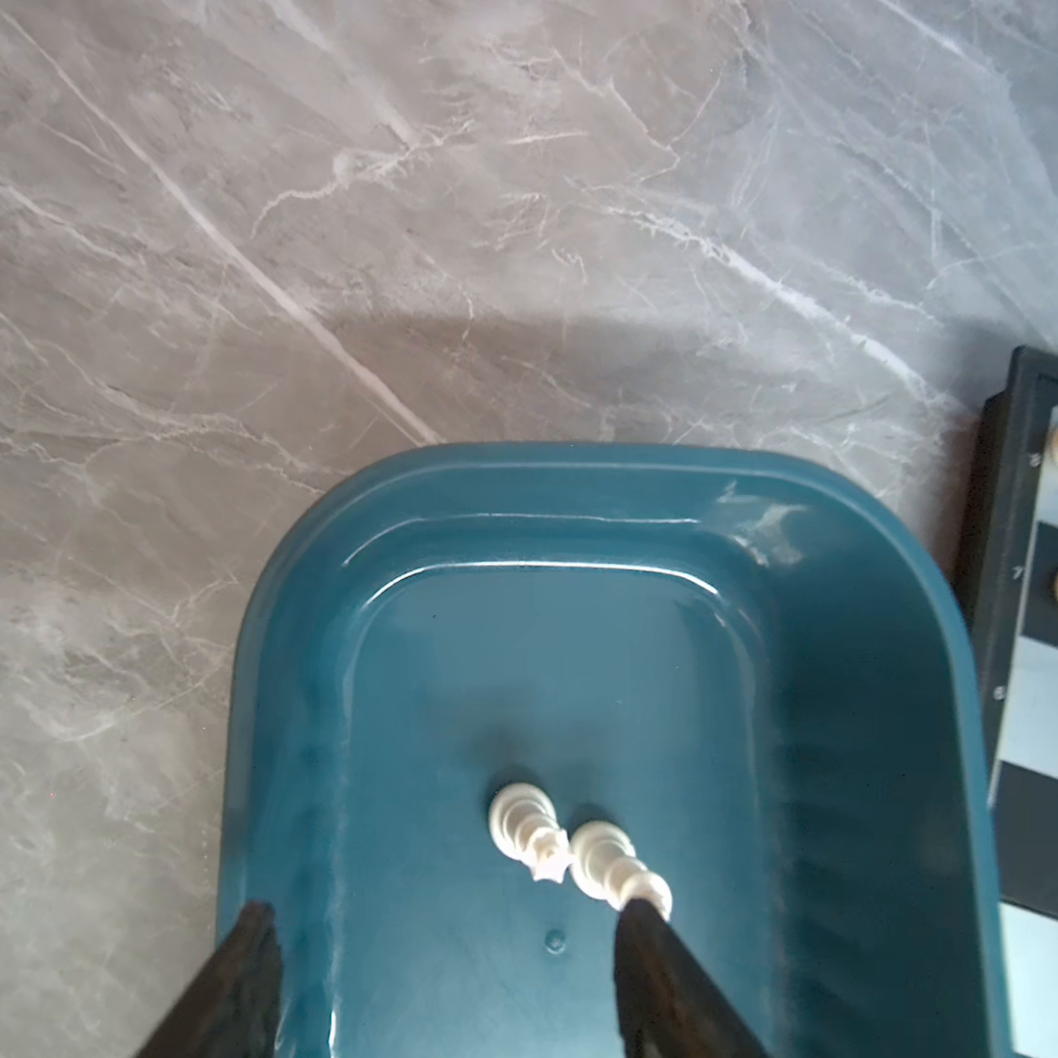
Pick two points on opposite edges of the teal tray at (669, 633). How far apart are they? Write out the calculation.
Physical size ≈ 16.4 cm
Edges: (226, 801), (985, 801)
Apparent size = 985 - 226 = 759 px
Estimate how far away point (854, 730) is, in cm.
17.5
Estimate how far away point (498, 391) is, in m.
0.217
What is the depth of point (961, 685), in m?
0.146
